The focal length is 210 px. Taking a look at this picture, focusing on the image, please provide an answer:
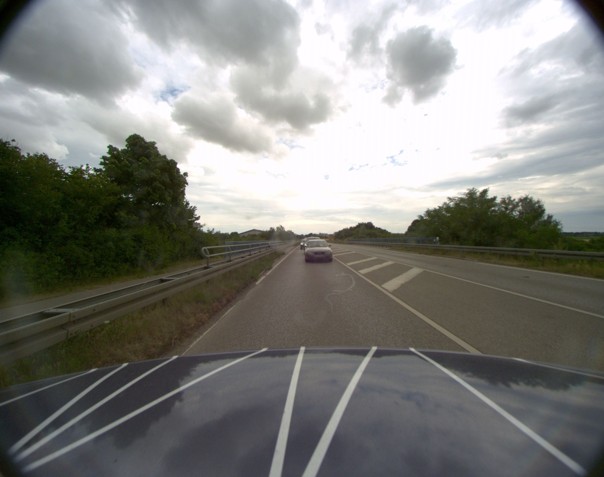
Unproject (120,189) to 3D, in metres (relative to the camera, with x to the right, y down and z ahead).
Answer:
(-9.27, -2.63, 10.75)

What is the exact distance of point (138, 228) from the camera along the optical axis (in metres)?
11.6

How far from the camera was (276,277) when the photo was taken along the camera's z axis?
921 centimetres

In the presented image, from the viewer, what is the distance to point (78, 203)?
8.49 metres

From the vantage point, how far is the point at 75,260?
7722 millimetres

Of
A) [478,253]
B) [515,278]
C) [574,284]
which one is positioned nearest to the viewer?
[574,284]

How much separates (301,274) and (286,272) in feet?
3.32

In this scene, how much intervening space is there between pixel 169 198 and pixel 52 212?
17.6 feet

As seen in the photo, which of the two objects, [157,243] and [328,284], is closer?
[328,284]

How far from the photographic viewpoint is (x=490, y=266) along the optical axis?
34.0 feet

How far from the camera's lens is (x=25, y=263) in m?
6.60

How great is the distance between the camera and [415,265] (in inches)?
448

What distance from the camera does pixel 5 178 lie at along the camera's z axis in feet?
21.6

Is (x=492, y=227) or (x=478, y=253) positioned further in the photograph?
(x=492, y=227)

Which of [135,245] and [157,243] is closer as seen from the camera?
[135,245]

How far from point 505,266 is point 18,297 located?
18.4 meters

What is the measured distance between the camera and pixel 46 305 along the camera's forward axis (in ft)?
19.6

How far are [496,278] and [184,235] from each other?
54.0 ft

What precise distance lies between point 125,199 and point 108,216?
3020 millimetres

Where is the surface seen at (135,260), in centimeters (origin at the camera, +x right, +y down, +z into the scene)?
(-771, 91, 976)

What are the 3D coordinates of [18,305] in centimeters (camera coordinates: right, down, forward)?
(-802, 181, 598)

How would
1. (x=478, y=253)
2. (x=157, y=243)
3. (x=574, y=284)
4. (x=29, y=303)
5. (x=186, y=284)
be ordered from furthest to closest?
(x=478, y=253), (x=157, y=243), (x=574, y=284), (x=29, y=303), (x=186, y=284)

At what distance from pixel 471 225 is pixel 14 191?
23.5 m
